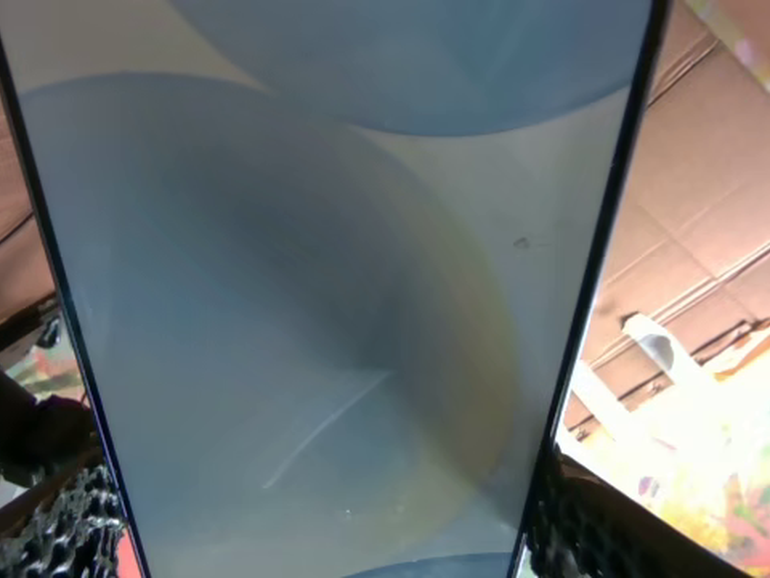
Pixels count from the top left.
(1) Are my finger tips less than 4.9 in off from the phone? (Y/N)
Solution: Y.
